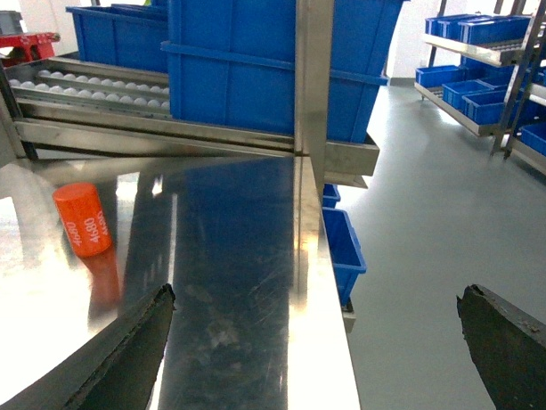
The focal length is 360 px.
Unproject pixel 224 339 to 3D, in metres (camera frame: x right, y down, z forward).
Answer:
(-0.047, 0.130, 0.342)

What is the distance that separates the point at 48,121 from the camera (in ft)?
2.537

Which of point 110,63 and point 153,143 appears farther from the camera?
point 110,63

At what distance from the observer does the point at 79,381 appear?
0.222ft

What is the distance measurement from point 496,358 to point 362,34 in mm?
754

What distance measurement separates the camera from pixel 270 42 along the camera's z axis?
2.429 feet

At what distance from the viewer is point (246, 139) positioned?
0.796 m

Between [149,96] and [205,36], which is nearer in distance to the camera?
[205,36]

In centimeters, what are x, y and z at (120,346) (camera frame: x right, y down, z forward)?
(-3.3, 3.1, 7.8)

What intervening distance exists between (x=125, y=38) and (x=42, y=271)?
0.974 m

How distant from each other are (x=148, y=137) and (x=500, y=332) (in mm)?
779

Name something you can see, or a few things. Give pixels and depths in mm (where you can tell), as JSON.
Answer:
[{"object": "small blue bin", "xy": [343, 251]}, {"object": "capacitor", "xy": [83, 218], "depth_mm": 434}]

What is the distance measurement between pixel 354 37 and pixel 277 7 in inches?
6.45

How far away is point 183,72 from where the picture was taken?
0.778m

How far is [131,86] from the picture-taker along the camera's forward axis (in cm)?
110.3

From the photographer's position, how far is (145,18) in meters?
1.152

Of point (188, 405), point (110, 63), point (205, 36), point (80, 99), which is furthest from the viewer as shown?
point (110, 63)

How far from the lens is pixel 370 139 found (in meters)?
0.854
